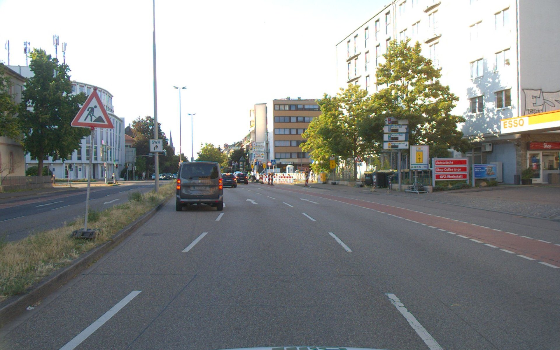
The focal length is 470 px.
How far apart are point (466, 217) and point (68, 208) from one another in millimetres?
16724

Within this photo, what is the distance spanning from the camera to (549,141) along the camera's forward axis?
3300cm

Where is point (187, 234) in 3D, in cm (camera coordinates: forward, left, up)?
(1160, 238, -145)

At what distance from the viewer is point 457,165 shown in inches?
1257

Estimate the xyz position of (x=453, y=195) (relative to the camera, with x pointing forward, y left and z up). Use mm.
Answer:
(26872, -9646, -1251)

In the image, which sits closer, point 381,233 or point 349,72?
point 381,233

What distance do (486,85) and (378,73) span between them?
825 centimetres

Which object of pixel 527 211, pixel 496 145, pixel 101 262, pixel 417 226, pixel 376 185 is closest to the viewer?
pixel 101 262

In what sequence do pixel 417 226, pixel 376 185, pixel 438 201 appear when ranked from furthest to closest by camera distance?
pixel 376 185
pixel 438 201
pixel 417 226

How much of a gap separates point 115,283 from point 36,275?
99 cm

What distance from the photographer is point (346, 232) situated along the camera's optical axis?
39.0 feet

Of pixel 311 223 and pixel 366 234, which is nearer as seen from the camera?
pixel 366 234

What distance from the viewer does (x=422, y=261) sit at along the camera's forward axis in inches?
316

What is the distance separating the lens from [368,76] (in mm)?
58908

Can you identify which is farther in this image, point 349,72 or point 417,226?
point 349,72

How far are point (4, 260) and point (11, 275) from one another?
1.14 m

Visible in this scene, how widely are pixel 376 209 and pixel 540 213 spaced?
592 centimetres

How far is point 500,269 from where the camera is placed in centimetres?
747

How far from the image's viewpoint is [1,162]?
169 feet

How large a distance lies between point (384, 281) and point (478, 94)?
111 feet

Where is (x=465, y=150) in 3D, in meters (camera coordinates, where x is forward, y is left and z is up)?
(34.71, -13.35, 1.48)

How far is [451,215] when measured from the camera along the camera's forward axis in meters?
16.8

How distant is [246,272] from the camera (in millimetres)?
7200
